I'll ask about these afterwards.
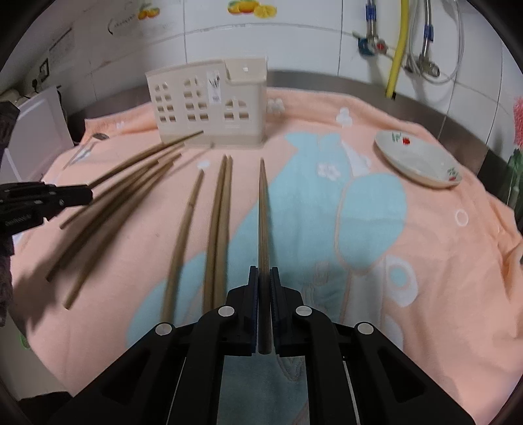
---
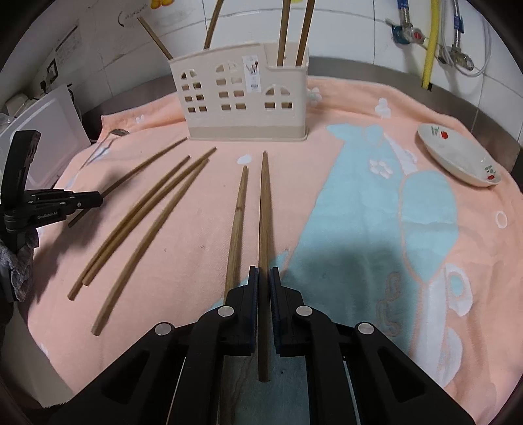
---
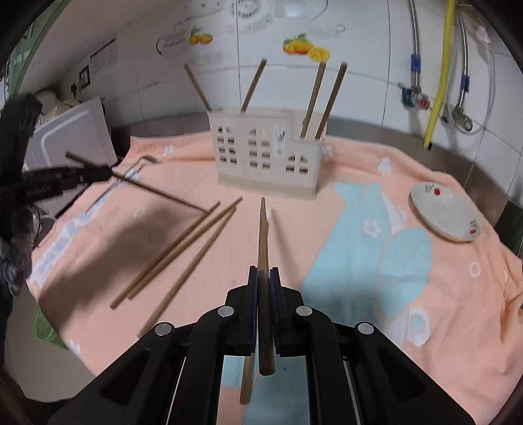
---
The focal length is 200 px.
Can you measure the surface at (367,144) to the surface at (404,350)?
approx. 39.2cm
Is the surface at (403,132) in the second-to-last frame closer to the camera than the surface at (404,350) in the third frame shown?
no
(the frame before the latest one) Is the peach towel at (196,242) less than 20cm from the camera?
yes
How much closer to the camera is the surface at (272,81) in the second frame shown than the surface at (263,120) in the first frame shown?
8.1cm
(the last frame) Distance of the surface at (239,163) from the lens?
approx. 33.6cm
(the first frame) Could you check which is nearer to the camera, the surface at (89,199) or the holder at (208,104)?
the surface at (89,199)
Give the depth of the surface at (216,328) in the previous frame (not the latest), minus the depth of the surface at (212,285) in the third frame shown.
-15.6cm
